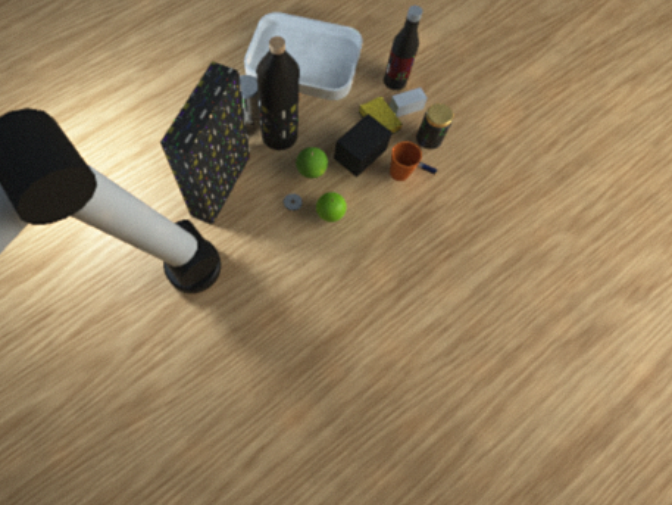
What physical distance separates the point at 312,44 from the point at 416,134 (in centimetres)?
37.7

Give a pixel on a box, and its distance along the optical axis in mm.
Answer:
[362,145], 1134 mm

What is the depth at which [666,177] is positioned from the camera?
4.132 ft

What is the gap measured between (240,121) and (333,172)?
0.877 feet

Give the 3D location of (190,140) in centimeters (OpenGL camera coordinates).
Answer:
(-24.9, 19.0, -83.8)

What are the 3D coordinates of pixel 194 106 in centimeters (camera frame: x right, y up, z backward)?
(-24.9, 25.6, -86.3)

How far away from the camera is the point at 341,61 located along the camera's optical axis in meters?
1.30

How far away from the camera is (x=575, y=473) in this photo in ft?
3.33

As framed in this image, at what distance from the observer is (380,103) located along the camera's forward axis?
48.68 inches

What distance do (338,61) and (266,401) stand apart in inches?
33.43

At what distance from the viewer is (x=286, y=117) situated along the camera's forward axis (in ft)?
3.54

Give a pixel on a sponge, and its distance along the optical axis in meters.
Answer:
(381,114), 1.226 meters

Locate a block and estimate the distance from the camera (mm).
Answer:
[408,102], 1225 mm

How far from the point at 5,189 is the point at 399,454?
0.80m

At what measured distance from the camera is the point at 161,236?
802mm

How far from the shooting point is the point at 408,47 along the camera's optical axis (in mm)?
1150

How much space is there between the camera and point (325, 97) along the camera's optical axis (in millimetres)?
1255

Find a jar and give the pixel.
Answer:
(434, 125)
